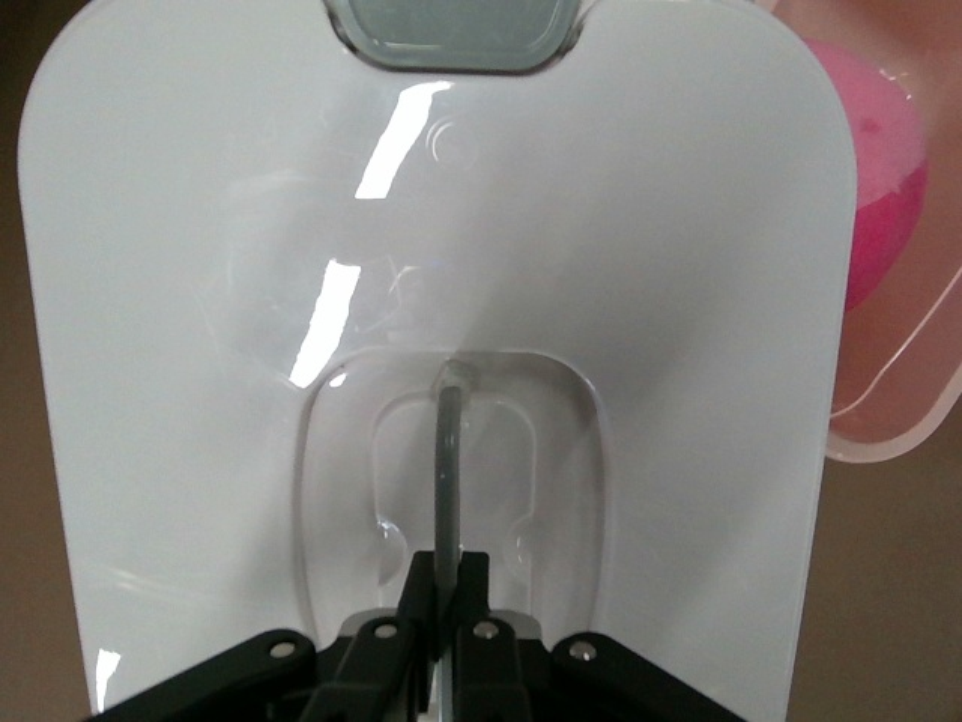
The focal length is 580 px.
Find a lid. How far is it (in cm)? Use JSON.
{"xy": [632, 271], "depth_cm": 17.0}
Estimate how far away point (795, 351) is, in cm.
17.8
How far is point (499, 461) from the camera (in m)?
0.19
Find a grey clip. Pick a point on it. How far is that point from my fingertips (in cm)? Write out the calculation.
Where the fingertips would meet: at (449, 587), depth: about 16.4 cm
Grey clip: at (450, 32), depth: about 14.9 cm
Forward = object depth - fingertip depth = 14.9 - 16.4 = -1.5 cm
Right of the fingertips: about 0.1 cm
Down from the fingertips: about -14.9 cm
Distance = sqrt(forward^2 + right^2 + down^2) = sqrt((-1.5)^2 + 0.1^2 + (-14.9)^2) = 15.0 cm
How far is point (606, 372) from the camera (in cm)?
17.9
